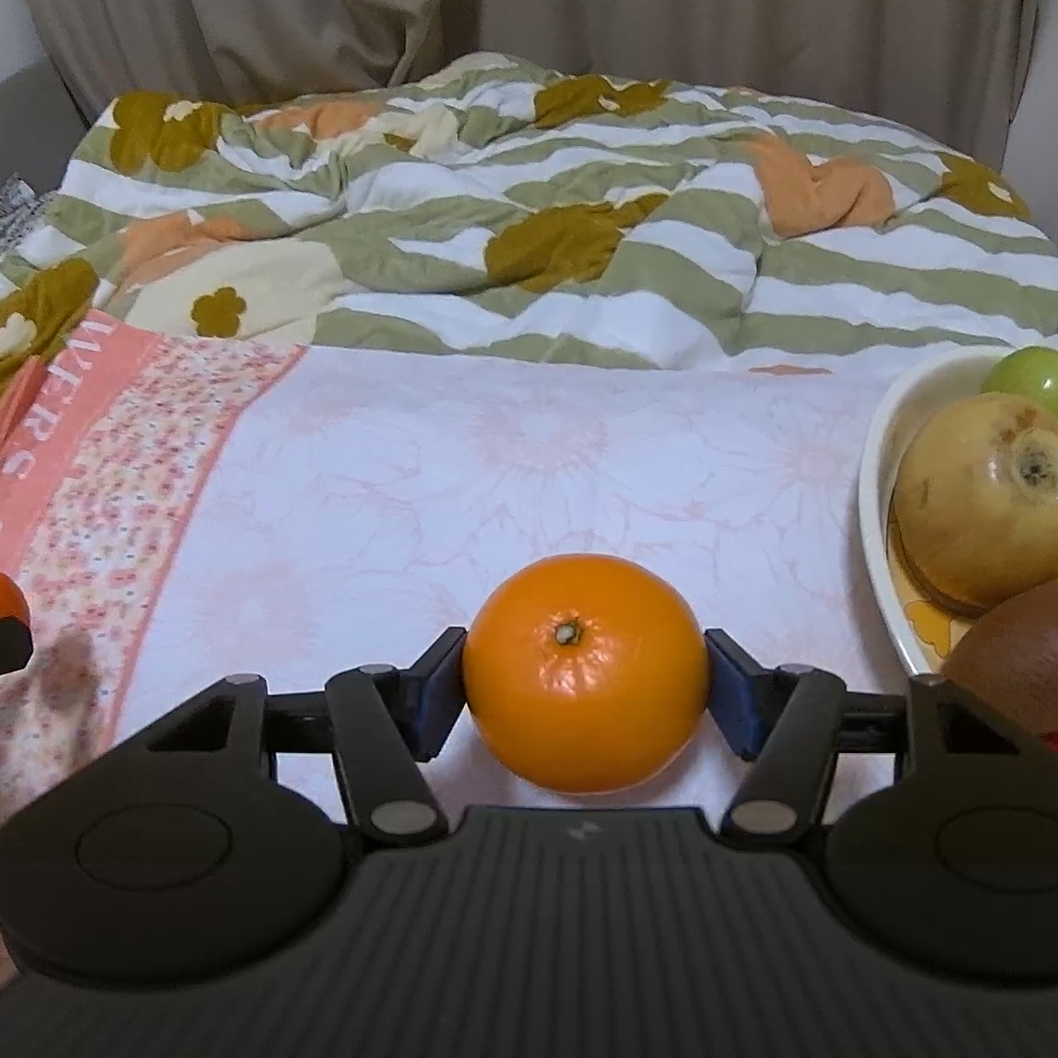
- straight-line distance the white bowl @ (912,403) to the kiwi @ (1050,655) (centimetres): 11
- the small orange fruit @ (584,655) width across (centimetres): 5
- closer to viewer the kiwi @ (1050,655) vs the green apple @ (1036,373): kiwi
